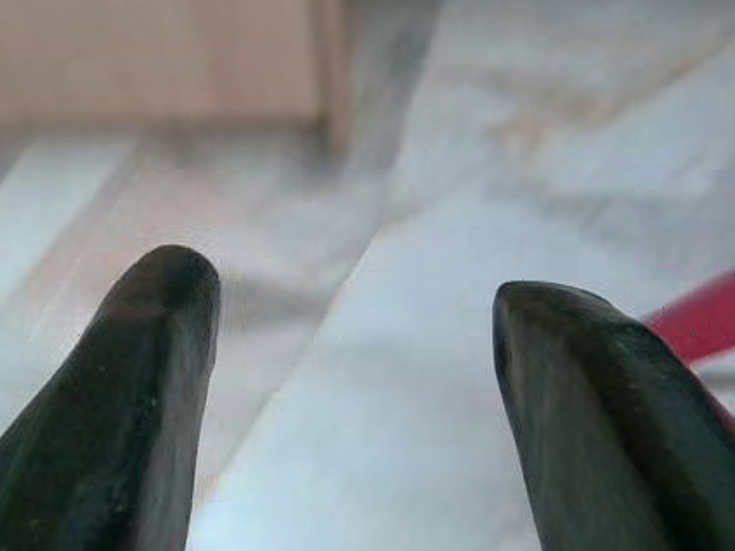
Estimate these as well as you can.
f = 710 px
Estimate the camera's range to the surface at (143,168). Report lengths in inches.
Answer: 32.5 in
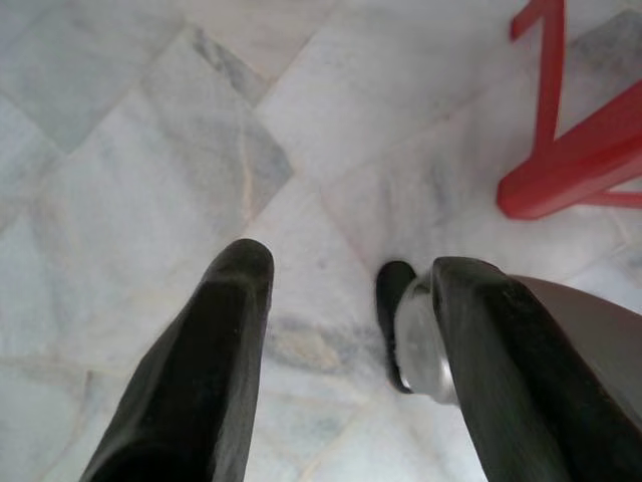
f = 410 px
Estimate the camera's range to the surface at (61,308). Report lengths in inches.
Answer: 26.7 in
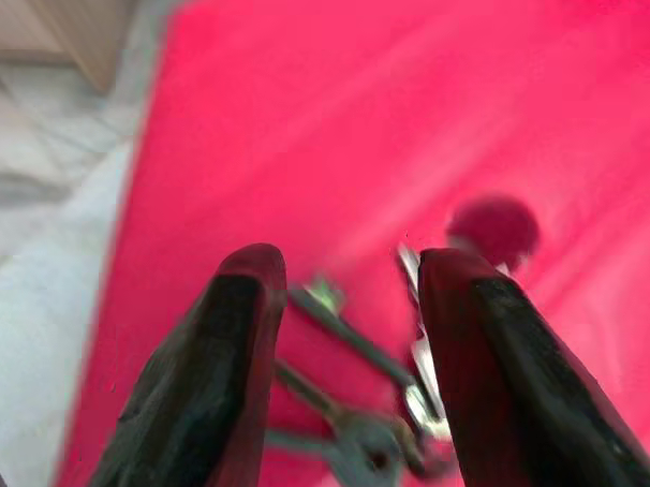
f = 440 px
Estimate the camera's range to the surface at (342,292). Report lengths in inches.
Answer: 5.5 in
